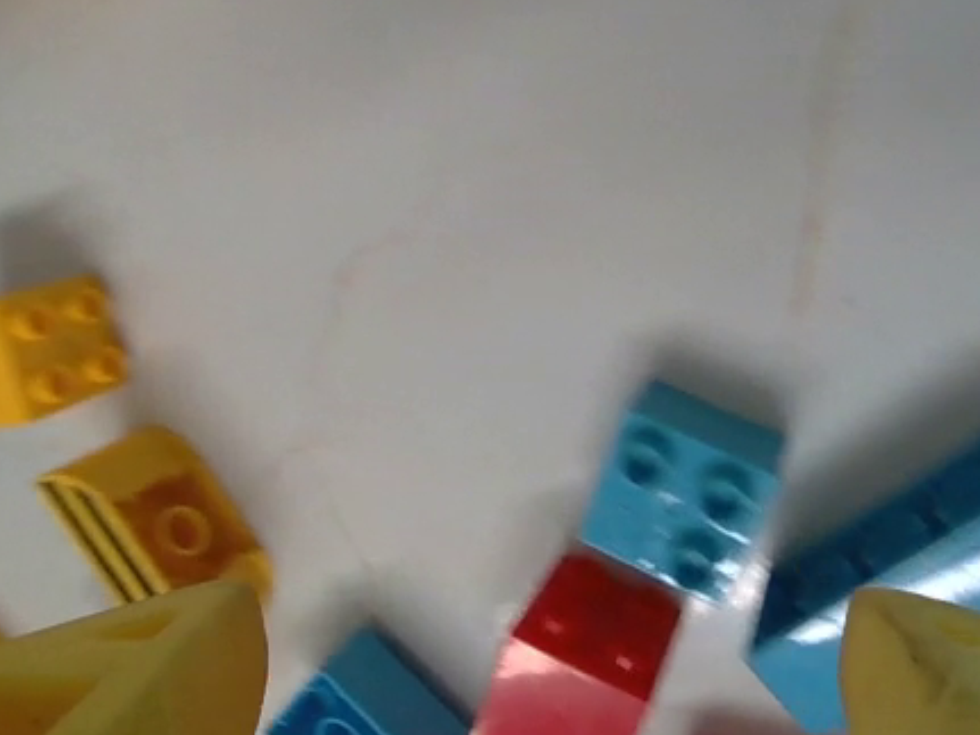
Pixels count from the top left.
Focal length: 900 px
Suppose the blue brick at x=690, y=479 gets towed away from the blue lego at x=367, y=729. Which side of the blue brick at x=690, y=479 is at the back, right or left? left
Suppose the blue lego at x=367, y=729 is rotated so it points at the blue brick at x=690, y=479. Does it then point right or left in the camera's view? right
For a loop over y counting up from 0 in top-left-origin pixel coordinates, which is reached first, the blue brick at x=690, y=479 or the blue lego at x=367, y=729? the blue brick
